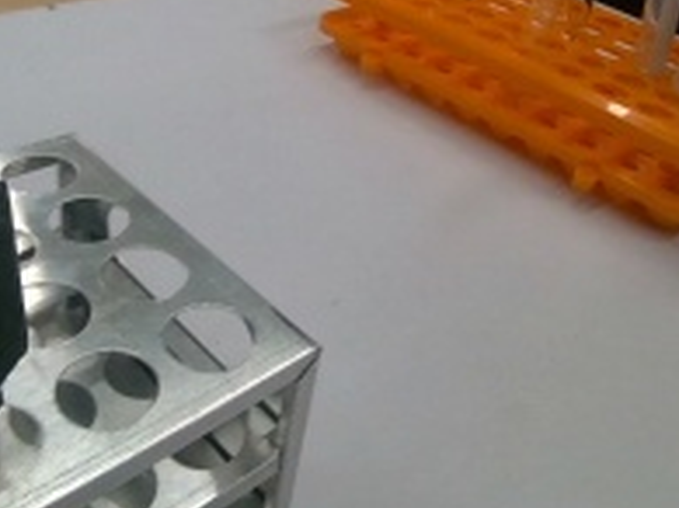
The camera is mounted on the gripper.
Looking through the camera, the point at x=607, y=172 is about 35 centimeters away.
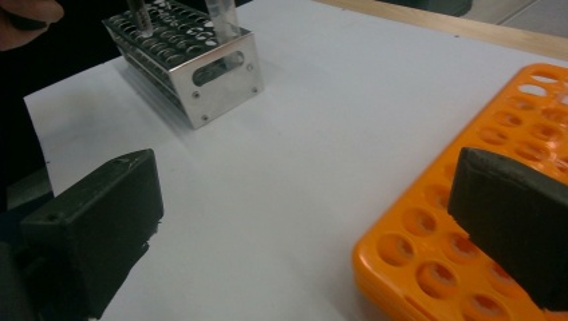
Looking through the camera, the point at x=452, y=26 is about 45 centimeters away.
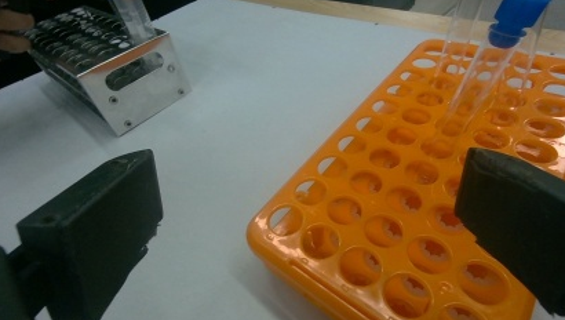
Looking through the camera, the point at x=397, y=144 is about 19 centimeters away.
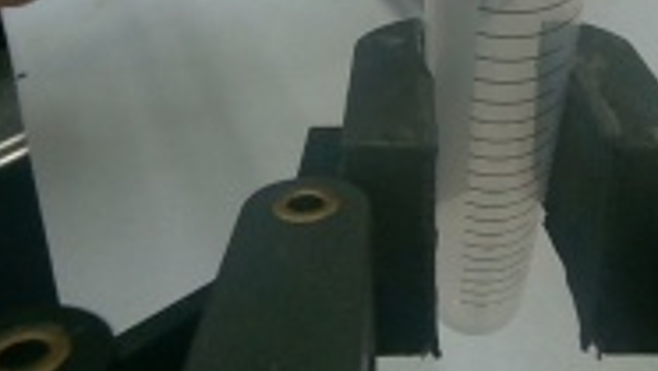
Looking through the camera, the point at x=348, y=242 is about 7 centimeters away.
